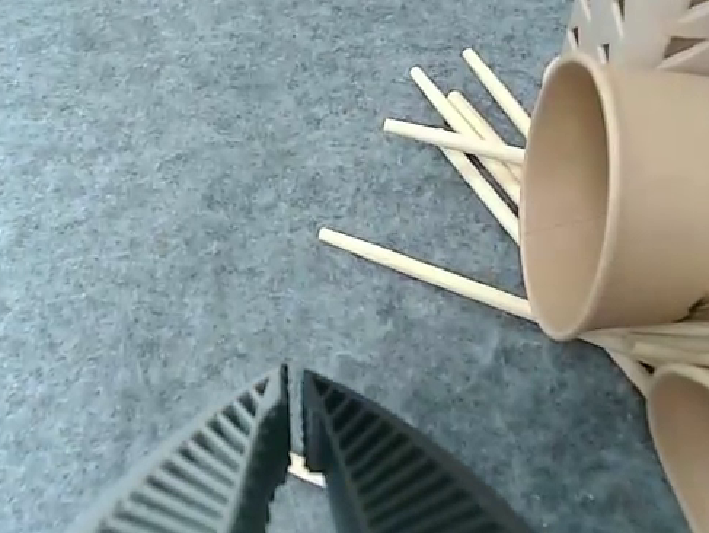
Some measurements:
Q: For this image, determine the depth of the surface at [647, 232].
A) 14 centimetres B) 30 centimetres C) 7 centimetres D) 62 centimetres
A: A
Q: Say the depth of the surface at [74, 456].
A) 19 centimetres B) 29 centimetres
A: A
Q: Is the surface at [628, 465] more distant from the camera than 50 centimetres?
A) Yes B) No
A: B
